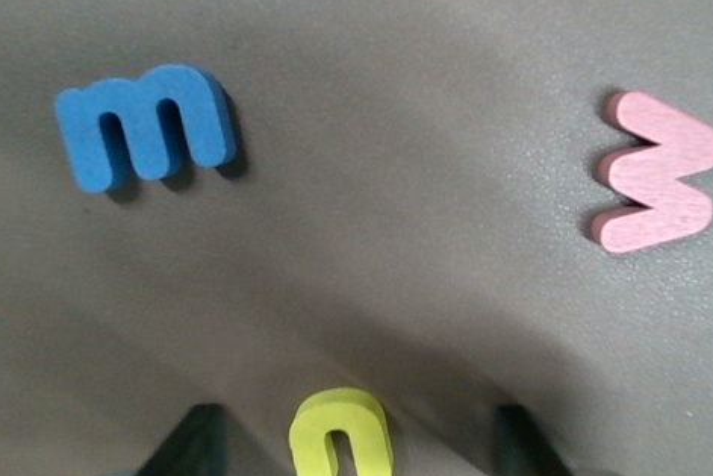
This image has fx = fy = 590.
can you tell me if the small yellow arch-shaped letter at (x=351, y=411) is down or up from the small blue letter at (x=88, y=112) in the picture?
Down
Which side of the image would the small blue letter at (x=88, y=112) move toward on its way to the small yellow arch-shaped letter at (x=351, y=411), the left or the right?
Right
